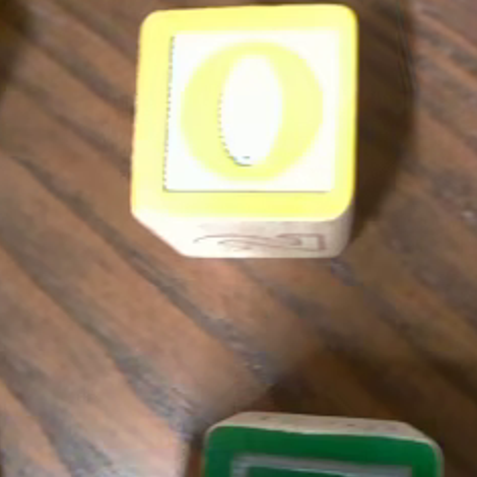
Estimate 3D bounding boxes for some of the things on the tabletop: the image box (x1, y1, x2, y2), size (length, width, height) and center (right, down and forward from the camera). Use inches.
yellow letter block: [132, 4, 357, 258], [1.2, 1.2, 1.2], [0.1, -0.5, 4.1] in

